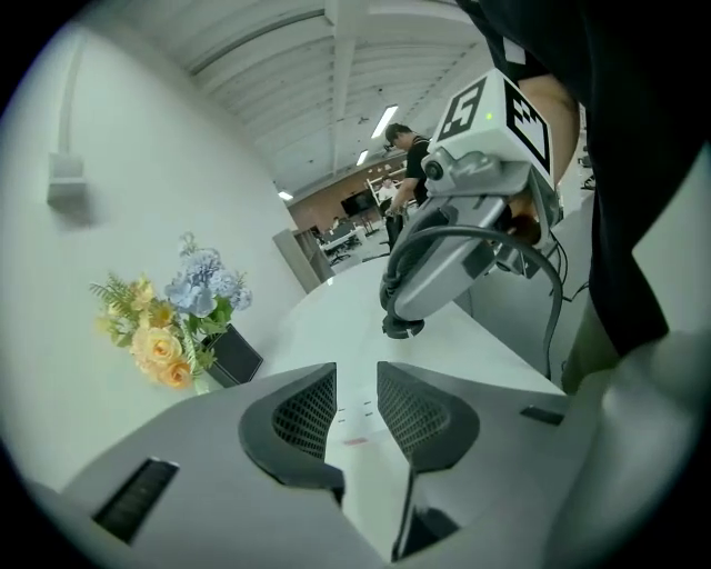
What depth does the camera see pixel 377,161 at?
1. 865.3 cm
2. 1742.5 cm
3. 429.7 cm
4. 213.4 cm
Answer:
3. 429.7 cm
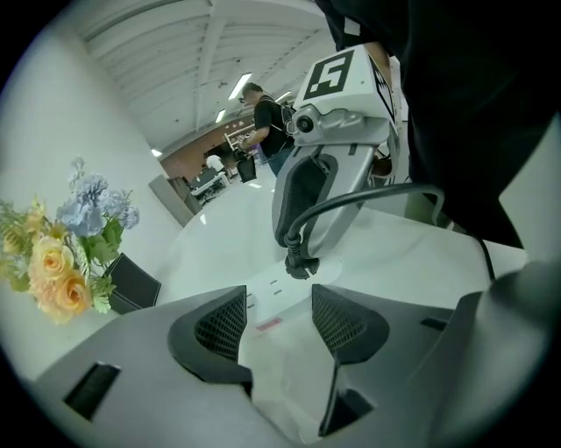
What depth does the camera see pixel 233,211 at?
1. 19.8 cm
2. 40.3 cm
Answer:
2. 40.3 cm
